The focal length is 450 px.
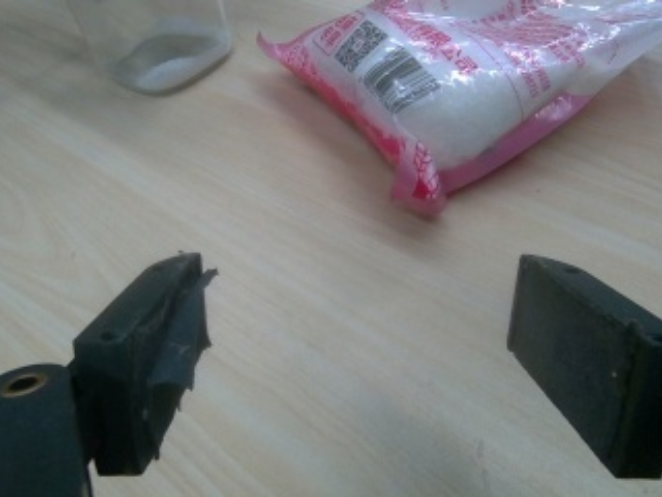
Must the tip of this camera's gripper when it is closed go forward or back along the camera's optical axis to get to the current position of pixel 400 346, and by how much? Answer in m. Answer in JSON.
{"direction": "forward", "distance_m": 0.046}

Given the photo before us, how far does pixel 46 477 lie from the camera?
0.046 meters

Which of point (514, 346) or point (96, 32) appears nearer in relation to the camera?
point (514, 346)

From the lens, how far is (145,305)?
0.238 feet

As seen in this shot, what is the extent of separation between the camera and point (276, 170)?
217 millimetres

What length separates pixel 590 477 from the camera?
130mm

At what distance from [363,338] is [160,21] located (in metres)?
0.205

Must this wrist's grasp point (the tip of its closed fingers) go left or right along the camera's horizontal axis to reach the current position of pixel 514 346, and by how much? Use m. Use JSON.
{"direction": "right", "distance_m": 0.035}

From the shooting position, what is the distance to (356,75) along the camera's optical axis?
0.636 feet

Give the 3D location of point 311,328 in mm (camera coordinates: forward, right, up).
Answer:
(165, -7, -29)

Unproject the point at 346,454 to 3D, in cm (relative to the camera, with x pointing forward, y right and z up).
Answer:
(13.8, 0.5, -6.3)

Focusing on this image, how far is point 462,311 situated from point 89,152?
0.678 ft

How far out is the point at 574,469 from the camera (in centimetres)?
13.2

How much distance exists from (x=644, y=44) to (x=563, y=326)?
0.518 feet

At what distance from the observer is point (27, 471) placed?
0.046m

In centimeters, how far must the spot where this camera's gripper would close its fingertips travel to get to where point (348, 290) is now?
6.2

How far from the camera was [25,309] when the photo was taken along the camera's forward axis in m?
0.178

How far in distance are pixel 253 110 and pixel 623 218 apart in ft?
0.609

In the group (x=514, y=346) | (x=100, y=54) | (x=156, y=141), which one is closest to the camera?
(x=514, y=346)

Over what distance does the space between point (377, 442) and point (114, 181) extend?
0.575ft

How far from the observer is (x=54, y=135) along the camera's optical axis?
0.818 feet

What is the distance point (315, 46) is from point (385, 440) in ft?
0.589

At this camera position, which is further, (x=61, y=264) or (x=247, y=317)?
(x=61, y=264)

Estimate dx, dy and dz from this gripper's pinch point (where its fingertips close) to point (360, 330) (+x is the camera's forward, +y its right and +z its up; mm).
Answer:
(50, 6, -23)

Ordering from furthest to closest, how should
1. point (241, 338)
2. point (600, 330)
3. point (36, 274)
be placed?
point (36, 274) > point (241, 338) > point (600, 330)

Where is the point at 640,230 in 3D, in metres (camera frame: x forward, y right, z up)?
(0.181, 0.123, 0.007)

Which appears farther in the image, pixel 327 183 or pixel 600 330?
pixel 327 183
